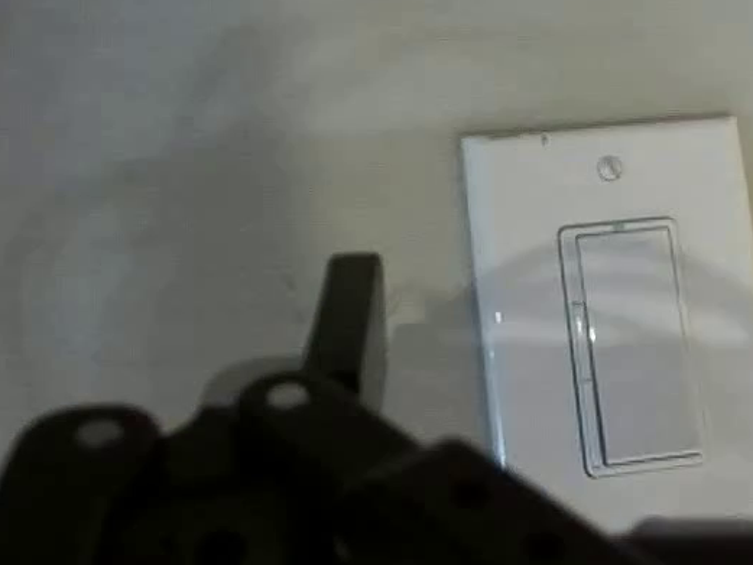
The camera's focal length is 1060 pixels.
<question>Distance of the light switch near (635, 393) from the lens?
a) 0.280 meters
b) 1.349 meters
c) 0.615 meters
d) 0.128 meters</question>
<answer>a</answer>
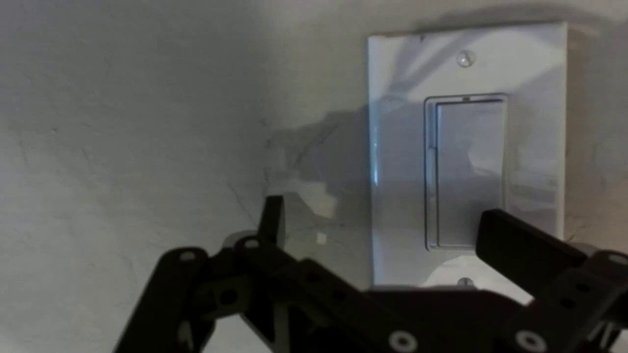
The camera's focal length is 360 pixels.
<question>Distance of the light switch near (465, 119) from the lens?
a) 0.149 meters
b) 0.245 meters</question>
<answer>a</answer>
